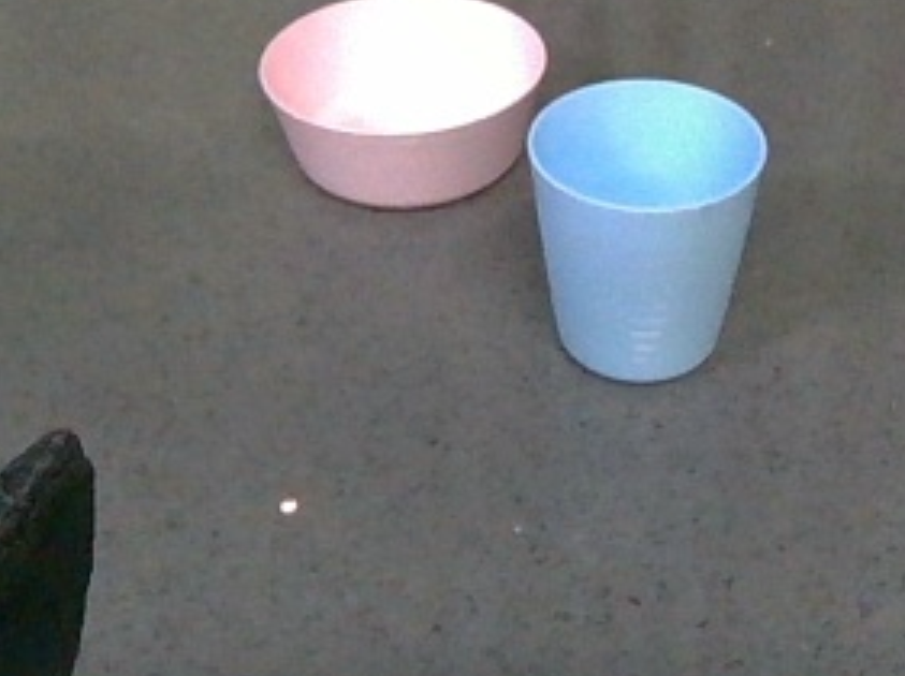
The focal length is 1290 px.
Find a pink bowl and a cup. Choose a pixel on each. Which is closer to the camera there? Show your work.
Pink bowl: pixel (400, 91), depth ≈ 59.6 cm
Cup: pixel (645, 159), depth ≈ 45.4 cm
Compare the depths: 45.4 < 59.6
Closer: cup
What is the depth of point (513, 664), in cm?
34.8
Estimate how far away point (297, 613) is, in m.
0.363
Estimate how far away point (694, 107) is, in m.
0.444
